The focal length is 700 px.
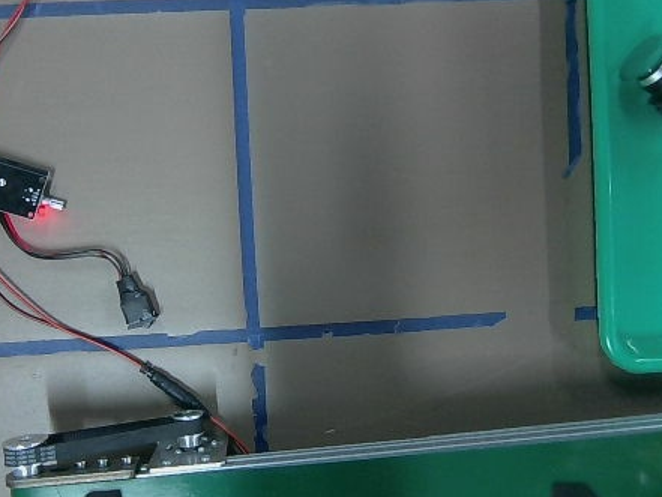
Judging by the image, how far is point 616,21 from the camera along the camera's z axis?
52.8cm

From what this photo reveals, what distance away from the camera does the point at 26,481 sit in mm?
412

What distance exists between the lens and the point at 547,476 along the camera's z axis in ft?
1.492

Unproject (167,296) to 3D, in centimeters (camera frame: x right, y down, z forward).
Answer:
(-11.8, 3.5, 49.3)

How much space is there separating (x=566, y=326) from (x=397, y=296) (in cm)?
12.9

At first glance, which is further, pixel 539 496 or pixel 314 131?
pixel 314 131

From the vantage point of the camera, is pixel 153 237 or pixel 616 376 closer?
pixel 153 237

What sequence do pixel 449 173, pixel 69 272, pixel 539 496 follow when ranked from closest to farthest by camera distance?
pixel 539 496 → pixel 69 272 → pixel 449 173

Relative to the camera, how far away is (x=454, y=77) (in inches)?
20.29

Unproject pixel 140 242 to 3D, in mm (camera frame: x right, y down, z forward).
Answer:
(-136, -4, 490)

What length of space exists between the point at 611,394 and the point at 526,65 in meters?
0.252

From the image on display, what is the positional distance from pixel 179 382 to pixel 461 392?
0.207 metres

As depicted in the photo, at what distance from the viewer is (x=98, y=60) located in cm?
48.3

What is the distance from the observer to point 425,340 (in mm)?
517

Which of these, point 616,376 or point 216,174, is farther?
point 616,376

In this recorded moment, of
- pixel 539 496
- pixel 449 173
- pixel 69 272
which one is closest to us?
pixel 539 496

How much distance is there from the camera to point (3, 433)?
480 mm

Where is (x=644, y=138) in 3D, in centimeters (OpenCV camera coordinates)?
(23.0, -8.1, 53.2)

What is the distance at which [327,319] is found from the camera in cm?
50.8

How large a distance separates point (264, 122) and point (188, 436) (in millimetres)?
225

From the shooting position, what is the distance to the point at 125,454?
0.438 m

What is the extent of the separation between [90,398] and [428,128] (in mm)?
312

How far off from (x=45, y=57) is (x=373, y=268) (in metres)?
0.277
